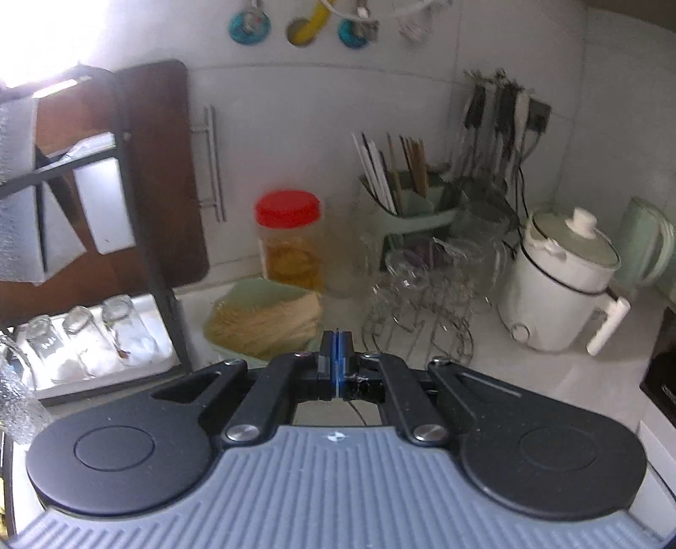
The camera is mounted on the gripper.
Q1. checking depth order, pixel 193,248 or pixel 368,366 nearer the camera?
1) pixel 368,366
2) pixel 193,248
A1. 1

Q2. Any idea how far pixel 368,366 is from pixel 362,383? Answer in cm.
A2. 0.8cm.

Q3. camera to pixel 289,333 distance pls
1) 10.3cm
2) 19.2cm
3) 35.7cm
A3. 3

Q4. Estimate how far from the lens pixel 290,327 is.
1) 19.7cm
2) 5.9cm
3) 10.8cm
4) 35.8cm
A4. 4

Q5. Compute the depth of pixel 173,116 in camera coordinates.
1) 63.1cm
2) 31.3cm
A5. 2

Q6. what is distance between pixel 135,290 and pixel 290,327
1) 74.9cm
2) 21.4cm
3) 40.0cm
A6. 2

